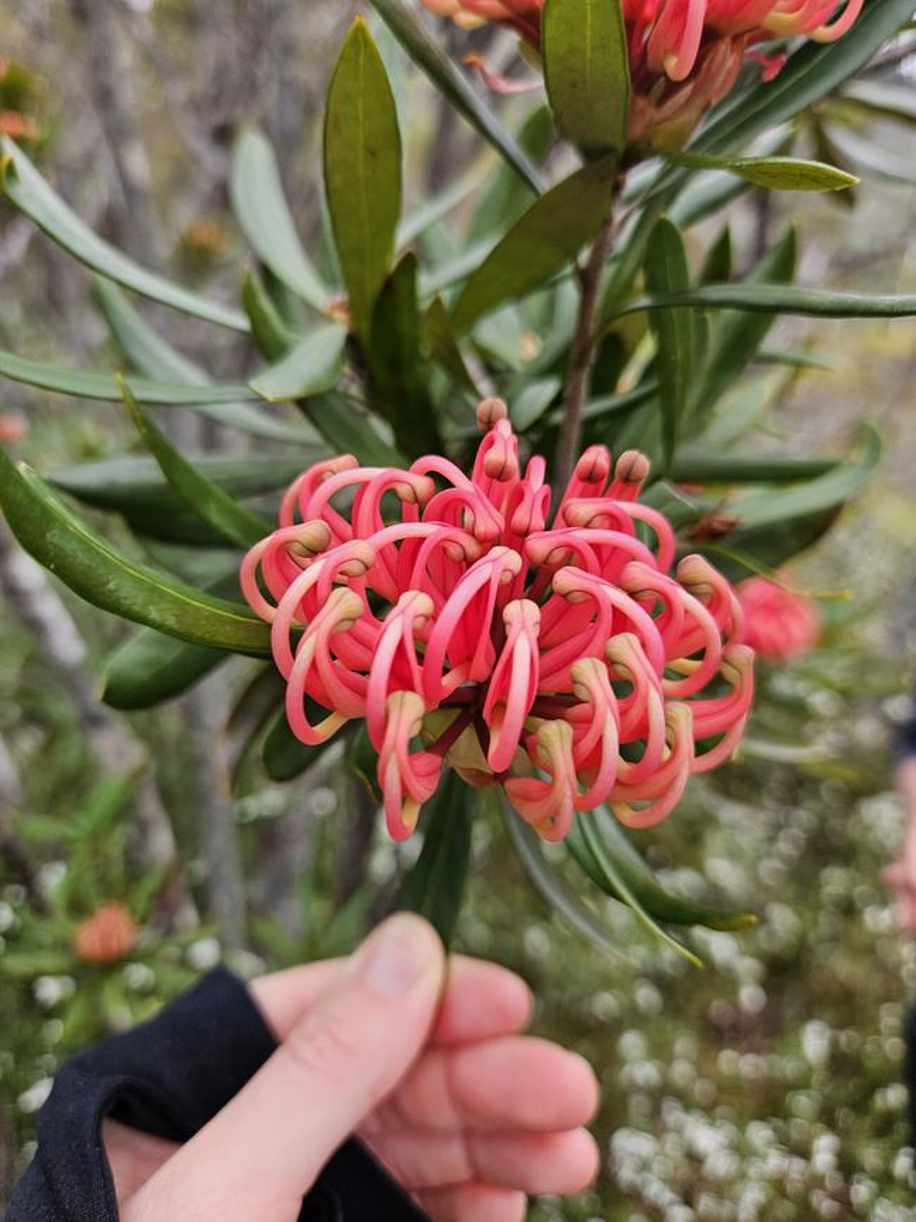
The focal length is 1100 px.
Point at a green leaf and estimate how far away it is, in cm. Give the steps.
Location: (361, 169)
Endpoints: (358, 17), (367, 338)
Apparent size = √((367 - 358)² + (338 - 17)²) = 321 px
Actual size ≈ 5.7 cm
Distance = focal length · actual size / apparent size = 1100 · 5.7 / 321 = 19.5 cm
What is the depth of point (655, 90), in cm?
17.8
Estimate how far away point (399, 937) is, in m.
0.26
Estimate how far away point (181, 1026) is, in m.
0.28
